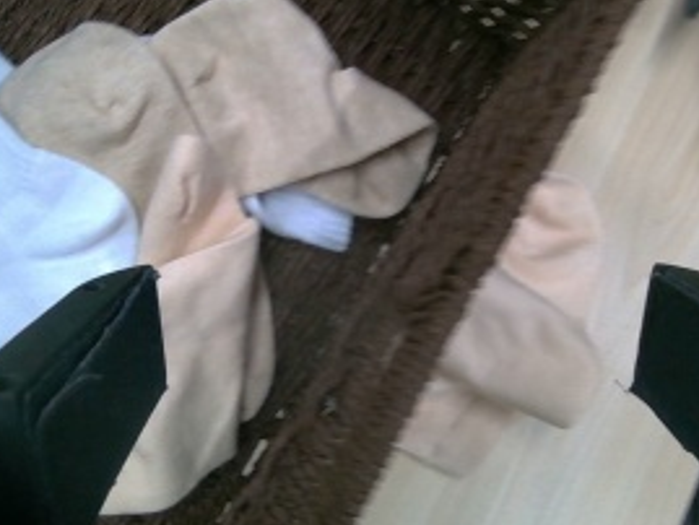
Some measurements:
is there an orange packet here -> No.
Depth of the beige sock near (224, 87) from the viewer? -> 232 mm.
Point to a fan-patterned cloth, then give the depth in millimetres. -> Not in the image.
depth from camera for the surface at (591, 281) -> 271 mm.
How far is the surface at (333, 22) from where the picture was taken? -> 262 mm.
